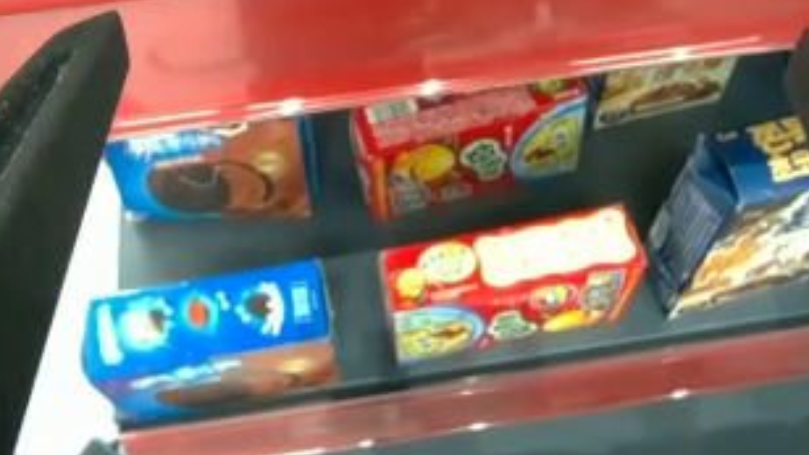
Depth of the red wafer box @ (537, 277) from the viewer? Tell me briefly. About 476 mm.
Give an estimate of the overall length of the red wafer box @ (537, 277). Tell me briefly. Estimated 146 mm.
